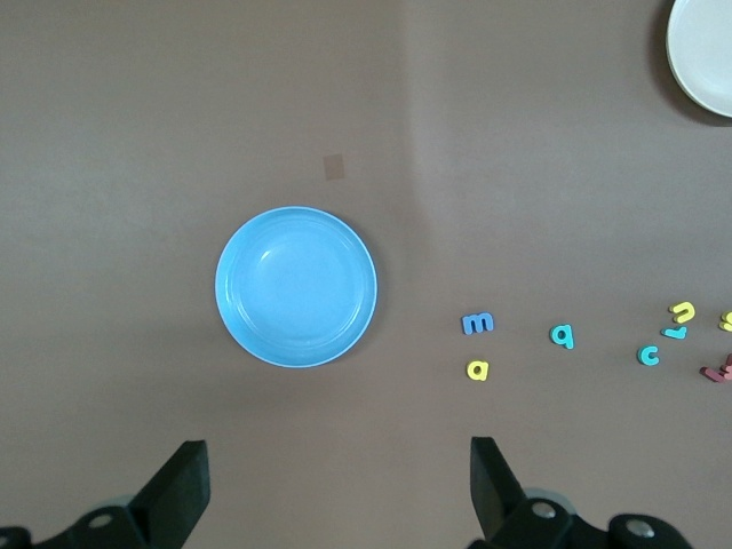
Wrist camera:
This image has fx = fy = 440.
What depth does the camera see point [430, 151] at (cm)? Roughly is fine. 55 centimeters
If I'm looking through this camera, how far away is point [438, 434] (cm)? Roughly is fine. 58 centimeters
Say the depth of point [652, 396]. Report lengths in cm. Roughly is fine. 57 centimeters
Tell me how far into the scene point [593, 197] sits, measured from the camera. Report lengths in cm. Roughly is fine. 55 centimeters
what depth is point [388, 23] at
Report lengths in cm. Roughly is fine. 53 centimeters
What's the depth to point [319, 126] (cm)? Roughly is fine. 55 centimeters
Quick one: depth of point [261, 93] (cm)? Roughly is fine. 54 centimeters
